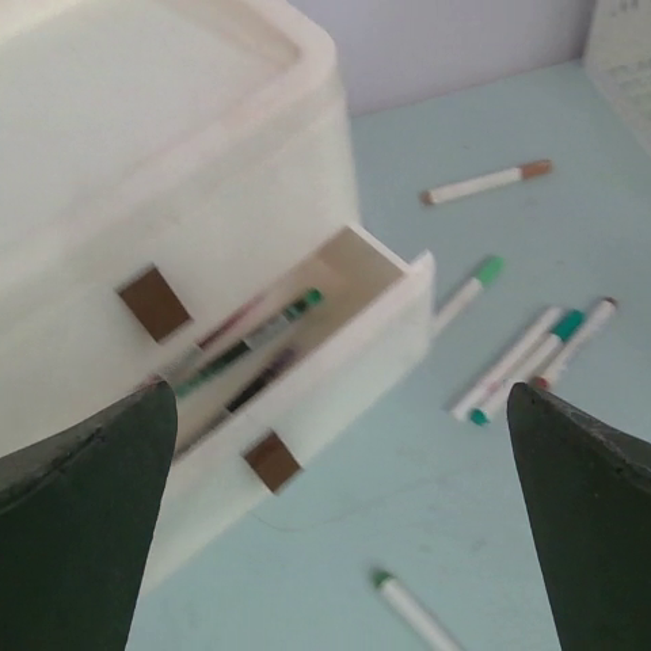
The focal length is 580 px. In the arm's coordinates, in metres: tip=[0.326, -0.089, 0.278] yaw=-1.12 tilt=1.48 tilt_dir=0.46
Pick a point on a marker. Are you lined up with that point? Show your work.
Marker: at (529, 339)
Spot straight below the gripper: (396, 587)
Gap right in the picture ~ 0.110 m
Gap up in the picture ~ 0.170 m
Picture right, in the arm's axes = (cos(yaw), sin(yaw)) = (cos(-1.12), sin(-1.12)) = (0.436, -0.900)
Picture up, in the arm's axes = (-sin(yaw), cos(yaw)) = (0.900, 0.436)
Move = gap right * picture right + gap up * picture up = 0.110 * (0.436, -0.900) + 0.170 * (0.900, 0.436) = (0.201, -0.025) m
New position = tip + move = (0.326, -0.089) + (0.201, -0.025) = (0.527, -0.114) m
Distance to move = sqrt(0.201**2 + (-0.025)**2) = 0.203 m
Lined up (within 0.02 m)? 0.203 >= 0.02, so no
